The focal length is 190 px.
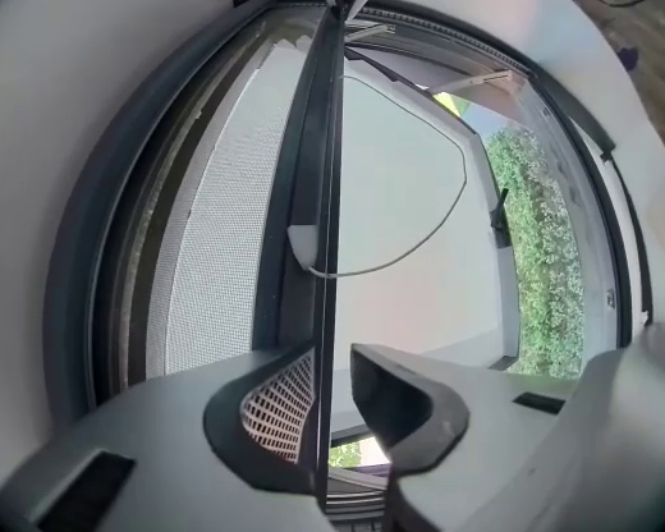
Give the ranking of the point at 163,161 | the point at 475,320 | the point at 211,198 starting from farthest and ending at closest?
the point at 475,320
the point at 211,198
the point at 163,161

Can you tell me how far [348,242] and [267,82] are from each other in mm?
366

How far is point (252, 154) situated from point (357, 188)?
0.591 feet

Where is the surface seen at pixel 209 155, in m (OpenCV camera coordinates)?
(-0.176, -0.153, 0.220)

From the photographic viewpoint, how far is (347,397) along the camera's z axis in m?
0.237

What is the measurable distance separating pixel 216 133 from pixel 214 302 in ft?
0.759

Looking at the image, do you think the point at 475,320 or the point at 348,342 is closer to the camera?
the point at 348,342

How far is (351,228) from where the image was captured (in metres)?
0.296

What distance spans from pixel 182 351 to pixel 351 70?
680mm

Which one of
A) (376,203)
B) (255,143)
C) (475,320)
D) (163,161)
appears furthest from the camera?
(475,320)

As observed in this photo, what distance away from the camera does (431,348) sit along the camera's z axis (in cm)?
32.4

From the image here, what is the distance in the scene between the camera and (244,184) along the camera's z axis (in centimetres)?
24.4

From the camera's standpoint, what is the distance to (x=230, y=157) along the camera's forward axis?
0.789 feet

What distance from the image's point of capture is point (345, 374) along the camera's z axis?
0.246 metres

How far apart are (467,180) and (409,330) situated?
1.624 feet

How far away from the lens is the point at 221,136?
0.777ft

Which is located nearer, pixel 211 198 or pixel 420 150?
pixel 211 198

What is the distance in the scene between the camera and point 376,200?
1.067 ft

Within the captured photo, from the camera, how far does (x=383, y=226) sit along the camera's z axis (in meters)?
0.321

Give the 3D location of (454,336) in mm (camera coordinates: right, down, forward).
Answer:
(251, 152, 353)

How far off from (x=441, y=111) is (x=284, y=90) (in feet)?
1.696

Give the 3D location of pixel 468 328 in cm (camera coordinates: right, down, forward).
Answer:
(30.5, 14.6, 37.7)
